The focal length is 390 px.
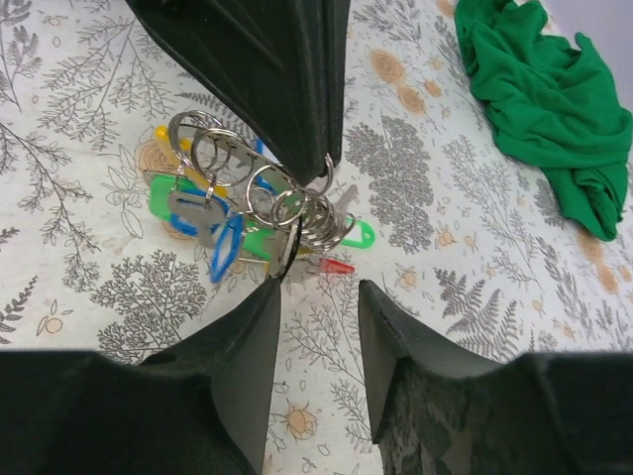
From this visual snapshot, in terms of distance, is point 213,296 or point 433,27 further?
point 433,27

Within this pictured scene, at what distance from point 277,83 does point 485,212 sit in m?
0.30

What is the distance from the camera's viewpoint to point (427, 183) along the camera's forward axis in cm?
34.2

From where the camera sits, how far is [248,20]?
0.378 feet

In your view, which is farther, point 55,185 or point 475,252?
point 475,252

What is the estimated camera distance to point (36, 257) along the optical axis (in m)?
0.20

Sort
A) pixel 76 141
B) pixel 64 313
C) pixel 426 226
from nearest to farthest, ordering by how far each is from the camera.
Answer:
pixel 64 313, pixel 76 141, pixel 426 226

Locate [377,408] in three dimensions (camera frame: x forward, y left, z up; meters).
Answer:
(0.100, -0.016, -0.044)

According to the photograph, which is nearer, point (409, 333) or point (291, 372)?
point (409, 333)

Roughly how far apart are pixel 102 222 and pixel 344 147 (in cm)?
18.5

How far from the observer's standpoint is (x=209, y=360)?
7.3 centimetres

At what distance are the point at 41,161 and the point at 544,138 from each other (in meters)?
0.43

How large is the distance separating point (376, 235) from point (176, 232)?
146 millimetres

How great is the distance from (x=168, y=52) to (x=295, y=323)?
0.567ft

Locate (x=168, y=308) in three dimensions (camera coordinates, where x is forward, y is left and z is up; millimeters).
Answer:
(223, 85, -41)

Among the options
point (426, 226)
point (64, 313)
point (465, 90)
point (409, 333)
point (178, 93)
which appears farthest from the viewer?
point (465, 90)

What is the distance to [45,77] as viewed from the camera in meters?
0.24

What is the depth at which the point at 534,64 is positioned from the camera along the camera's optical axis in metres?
0.41

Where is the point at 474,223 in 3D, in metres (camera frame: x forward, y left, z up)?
(0.349, -0.143, 0.013)

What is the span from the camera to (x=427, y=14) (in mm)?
436

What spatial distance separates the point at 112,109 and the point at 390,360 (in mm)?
249

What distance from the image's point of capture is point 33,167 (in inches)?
8.66

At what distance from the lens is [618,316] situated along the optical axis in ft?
1.27
